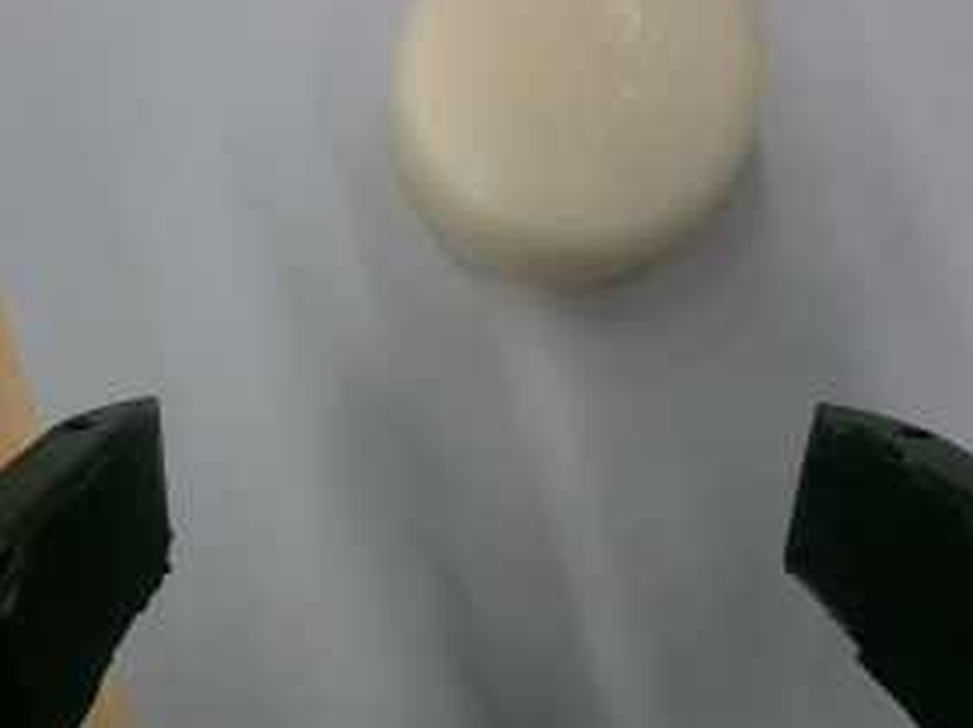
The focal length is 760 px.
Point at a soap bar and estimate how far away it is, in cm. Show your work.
Position in the image: (575, 117)
Opposite edges: (393, 138), (754, 138)
Size in pixels = 754 - 393 = 361 px
Real size ~ 6.1 cm
Depth = focal length * real size / size in pixels = 760 * 6.1 / 361 = 12.8 cm
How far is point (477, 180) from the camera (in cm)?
12.8
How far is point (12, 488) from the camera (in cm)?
7.1
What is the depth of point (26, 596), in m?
0.064
